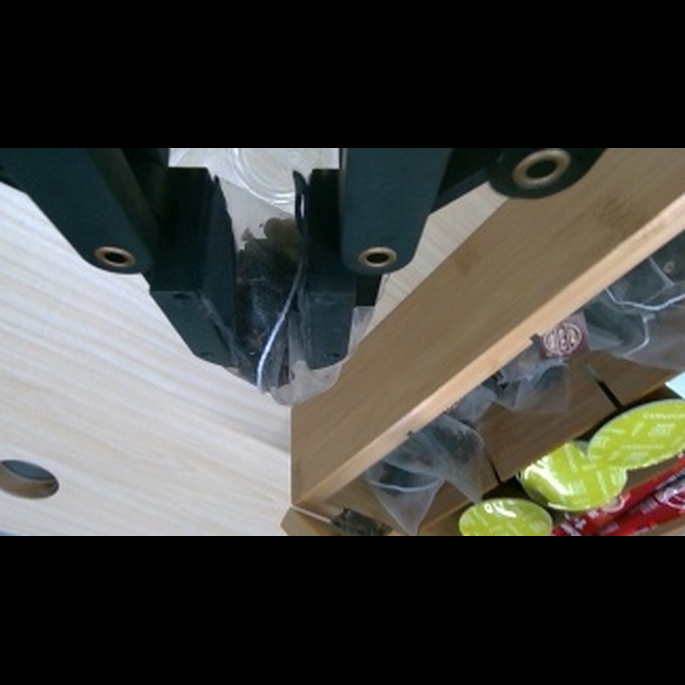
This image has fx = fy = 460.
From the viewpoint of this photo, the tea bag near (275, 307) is 9.1 cm away.
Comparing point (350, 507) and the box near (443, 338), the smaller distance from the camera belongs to the box near (443, 338).
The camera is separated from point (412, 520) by 25.4 cm.
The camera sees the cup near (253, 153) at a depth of 20.3 cm.
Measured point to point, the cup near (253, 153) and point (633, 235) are 15.1 cm apart.
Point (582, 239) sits 17.9 cm from the camera.
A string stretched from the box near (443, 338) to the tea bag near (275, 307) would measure 13.8 cm.
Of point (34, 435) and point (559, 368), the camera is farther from point (34, 435).
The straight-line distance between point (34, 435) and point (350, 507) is 22.4 cm.
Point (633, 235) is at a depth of 16.3 cm.
